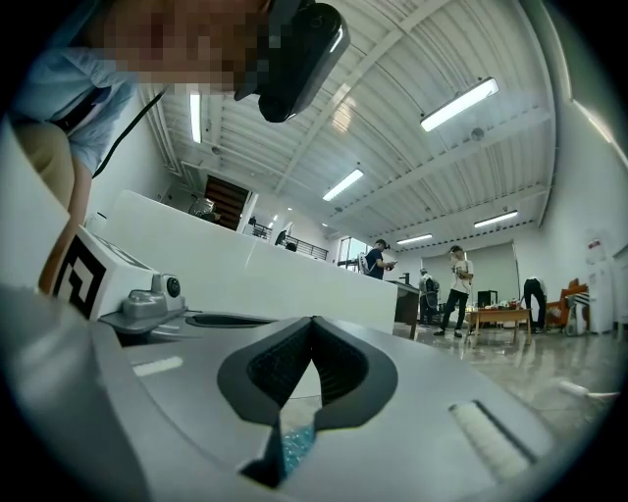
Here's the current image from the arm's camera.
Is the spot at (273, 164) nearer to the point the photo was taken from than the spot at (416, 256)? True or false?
True.

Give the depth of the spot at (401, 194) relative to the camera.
3.0 m.

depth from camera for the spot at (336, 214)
4.2 m.

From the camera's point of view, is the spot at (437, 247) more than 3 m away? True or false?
True.

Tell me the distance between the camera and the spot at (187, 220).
0.4 m.

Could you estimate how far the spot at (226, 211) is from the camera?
3.7 m.

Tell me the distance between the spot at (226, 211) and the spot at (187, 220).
4.0 m.

